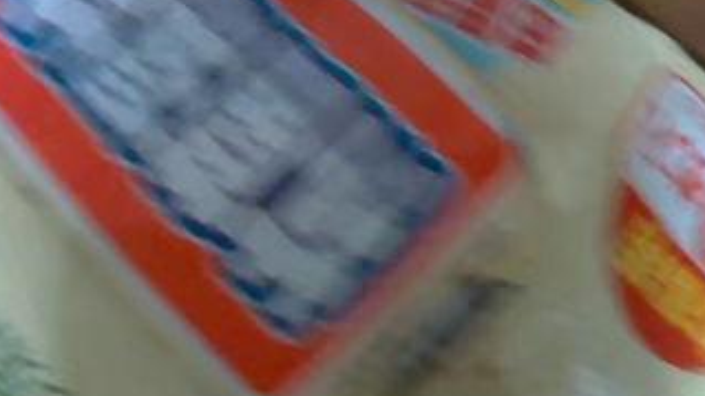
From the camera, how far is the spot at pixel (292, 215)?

12.4 cm

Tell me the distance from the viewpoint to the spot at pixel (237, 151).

12.5 cm

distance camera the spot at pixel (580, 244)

12.4 cm

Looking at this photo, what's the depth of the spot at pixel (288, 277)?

12.4 cm

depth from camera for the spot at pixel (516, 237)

12.4 cm

